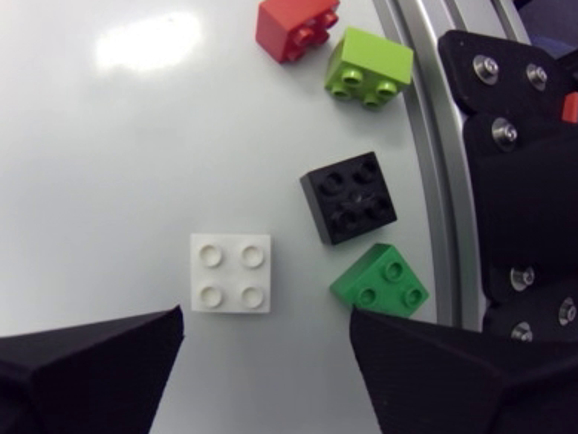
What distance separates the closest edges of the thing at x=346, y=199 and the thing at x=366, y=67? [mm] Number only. 24
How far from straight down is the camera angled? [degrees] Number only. 9
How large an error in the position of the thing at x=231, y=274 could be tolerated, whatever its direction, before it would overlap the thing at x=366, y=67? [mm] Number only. 70
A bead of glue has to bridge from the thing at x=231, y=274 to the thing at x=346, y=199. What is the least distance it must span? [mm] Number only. 20
